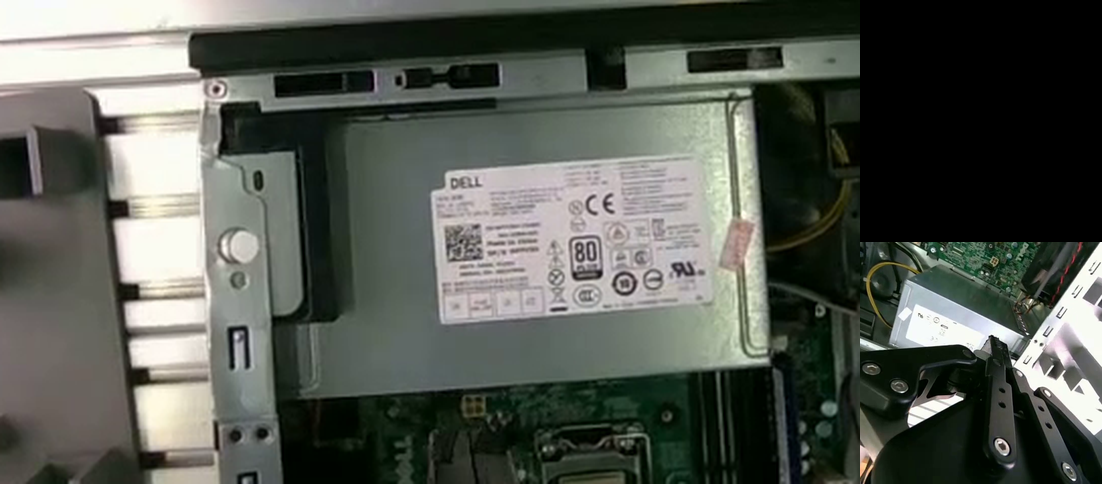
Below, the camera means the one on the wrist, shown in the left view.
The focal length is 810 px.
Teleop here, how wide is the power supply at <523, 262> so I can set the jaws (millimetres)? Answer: 79
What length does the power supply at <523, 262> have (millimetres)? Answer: 118
